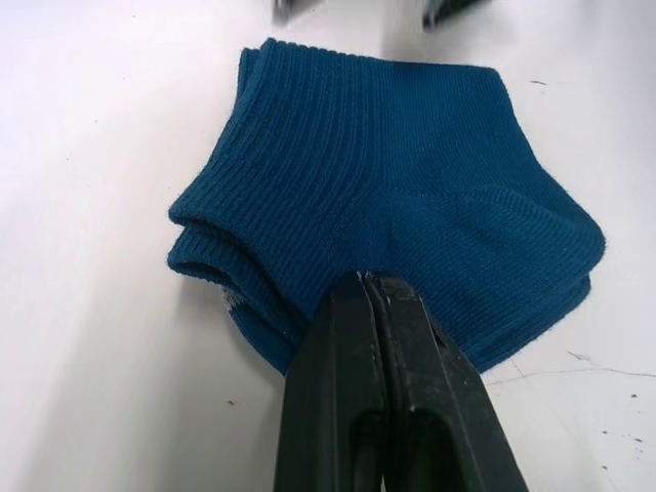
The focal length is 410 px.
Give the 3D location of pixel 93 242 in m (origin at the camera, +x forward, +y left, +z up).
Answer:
(0.122, 0.072, 0.001)

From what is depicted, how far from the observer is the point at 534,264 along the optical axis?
0.322 ft

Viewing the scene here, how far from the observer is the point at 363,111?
12.4 centimetres

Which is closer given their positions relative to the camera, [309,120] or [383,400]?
[383,400]

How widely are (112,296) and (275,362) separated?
0.185 ft

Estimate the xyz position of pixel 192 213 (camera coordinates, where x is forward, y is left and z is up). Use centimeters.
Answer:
(8.7, 2.9, 0.7)

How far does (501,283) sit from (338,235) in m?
0.040

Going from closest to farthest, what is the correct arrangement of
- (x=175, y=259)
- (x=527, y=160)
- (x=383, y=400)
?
(x=383, y=400), (x=175, y=259), (x=527, y=160)

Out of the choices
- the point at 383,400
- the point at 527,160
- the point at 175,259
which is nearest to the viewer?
the point at 383,400

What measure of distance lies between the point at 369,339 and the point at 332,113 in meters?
0.076

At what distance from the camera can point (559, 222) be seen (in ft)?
0.341

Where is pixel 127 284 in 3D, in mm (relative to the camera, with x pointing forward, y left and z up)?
(117, 58, -11)

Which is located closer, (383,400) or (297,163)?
(383,400)

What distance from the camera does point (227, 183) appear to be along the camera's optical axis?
9.2 cm

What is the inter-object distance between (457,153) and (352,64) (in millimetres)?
46

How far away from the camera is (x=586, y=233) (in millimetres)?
104

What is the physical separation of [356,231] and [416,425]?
0.054m

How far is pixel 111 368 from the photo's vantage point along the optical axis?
0.349 feet

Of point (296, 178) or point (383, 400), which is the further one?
point (296, 178)

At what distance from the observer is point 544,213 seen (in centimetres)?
10.5

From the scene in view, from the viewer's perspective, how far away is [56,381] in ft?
0.342

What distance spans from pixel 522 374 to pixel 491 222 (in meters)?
0.041

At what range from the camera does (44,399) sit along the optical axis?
0.335 feet
